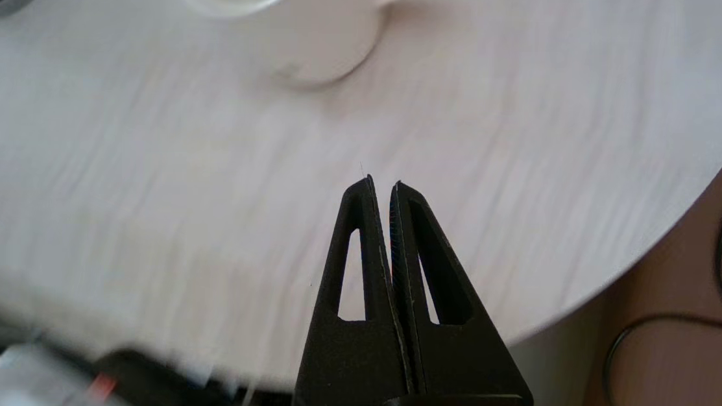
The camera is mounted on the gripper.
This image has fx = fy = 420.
What is the distance between the camera and the surface at (91, 267), in cm?
32.8
Point to a mug, then give the depth in cm.
(327, 39), 23.9 cm
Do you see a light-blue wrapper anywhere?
no
